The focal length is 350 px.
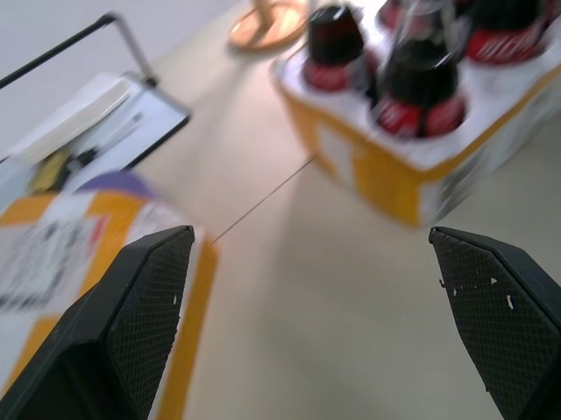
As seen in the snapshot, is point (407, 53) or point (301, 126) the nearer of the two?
point (407, 53)

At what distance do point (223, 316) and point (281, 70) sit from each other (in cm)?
21.7

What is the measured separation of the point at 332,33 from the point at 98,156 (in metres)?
0.344

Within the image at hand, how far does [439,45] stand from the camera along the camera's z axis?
190 mm

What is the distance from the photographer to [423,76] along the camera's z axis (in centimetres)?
19.8

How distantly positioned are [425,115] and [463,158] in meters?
0.036

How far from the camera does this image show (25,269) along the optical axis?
0.822 feet

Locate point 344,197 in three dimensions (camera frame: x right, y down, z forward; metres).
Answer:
(0.060, -0.014, 0.321)

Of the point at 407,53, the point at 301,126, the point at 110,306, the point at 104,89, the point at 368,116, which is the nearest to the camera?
the point at 110,306

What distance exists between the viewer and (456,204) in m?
0.275

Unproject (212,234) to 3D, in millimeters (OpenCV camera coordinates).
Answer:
(-66, 22, 340)

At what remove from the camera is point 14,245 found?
268mm

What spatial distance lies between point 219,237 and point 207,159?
0.359 feet

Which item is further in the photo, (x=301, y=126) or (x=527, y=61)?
(x=301, y=126)

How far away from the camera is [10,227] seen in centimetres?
28.0

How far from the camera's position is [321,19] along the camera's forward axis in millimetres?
238

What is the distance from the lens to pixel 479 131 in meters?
0.209

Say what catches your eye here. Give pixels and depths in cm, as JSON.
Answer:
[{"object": "box", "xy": [79, 254], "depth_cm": 24.4}]
